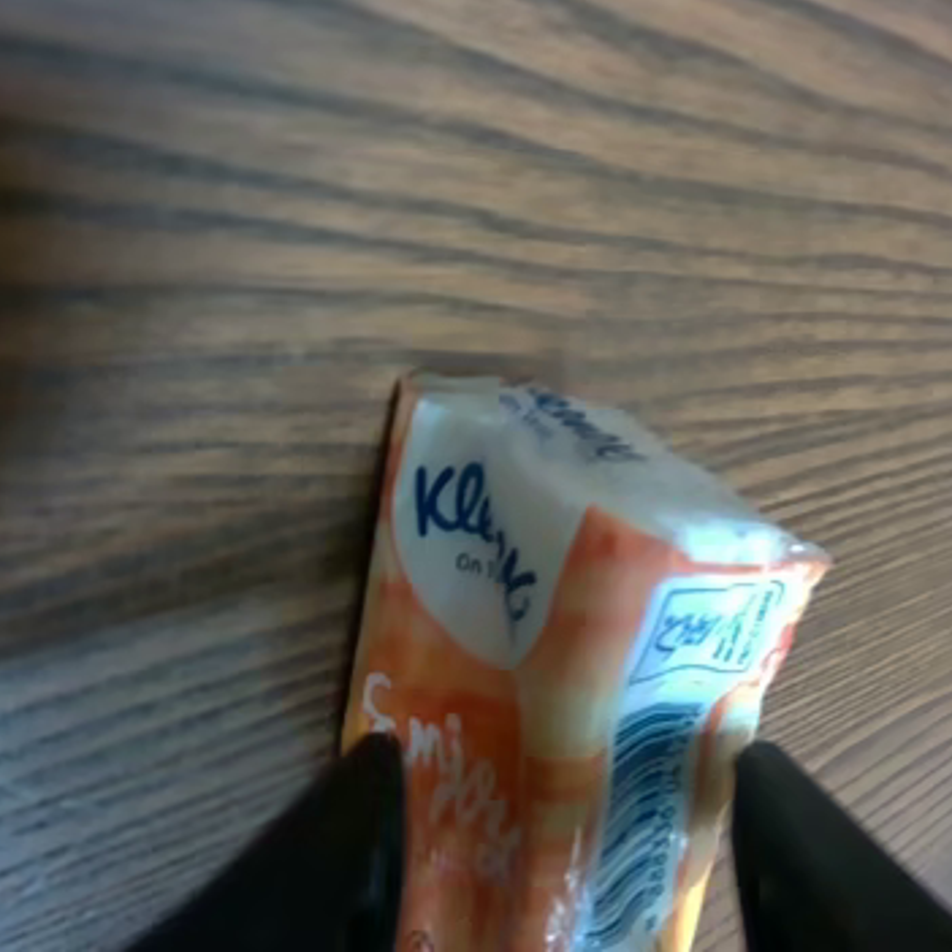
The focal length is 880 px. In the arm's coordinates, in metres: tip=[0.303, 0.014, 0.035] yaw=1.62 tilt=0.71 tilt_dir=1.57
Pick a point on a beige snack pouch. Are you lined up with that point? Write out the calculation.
Beige snack pouch: pixel (581, 603)
Where the gripper would land if lowered vertically: (576, 783)
Gap right in the image ≈ -0.002 m
Gap up in the image ≈ 0.025 m
Image right, in the arm's axes = (cos(yaw), sin(yaw)) = (cos(1.62), sin(1.62)) = (-0.049, 0.999)
Image up, in the arm's axes = (-sin(yaw), cos(yaw)) = (-0.999, -0.049)
Move = gap right × image right + gap up × image up = -0.002 × (-0.049, 0.999) + 0.025 × (-0.999, -0.049) = (-0.025, -0.003) m
New position = tip + move = (0.303, 0.014) + (-0.025, -0.003) = (0.278, 0.011) m
Length of the move = √((-0.025)² + (-0.003)²) = 0.025 m
Lined up (within 0.02 m)? 0.025 ≥ 0.02, so no
